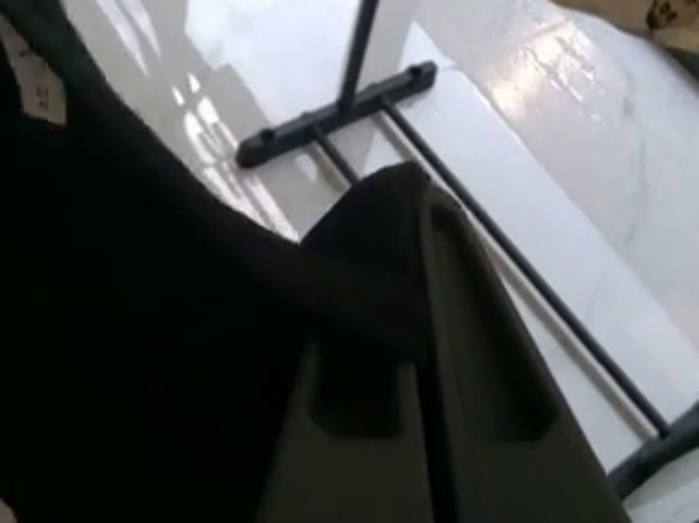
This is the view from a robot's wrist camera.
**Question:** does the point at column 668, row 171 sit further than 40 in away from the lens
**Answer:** yep

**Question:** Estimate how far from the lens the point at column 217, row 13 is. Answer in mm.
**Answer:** 1364 mm

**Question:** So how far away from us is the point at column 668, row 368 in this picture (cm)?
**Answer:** 114.5 cm

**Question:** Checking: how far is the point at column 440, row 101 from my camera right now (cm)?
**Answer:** 133.4 cm

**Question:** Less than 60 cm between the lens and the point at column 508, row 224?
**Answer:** nope

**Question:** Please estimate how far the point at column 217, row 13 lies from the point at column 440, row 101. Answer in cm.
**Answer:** 42.8 cm

